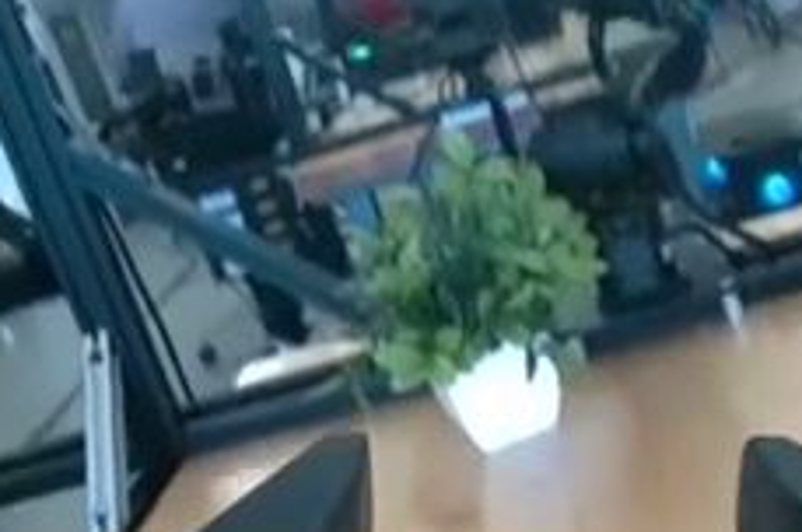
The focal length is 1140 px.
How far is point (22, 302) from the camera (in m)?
0.828
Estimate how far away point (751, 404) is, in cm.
62.3
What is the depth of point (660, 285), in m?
0.774
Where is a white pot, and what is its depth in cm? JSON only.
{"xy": [506, 400], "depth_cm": 63.0}
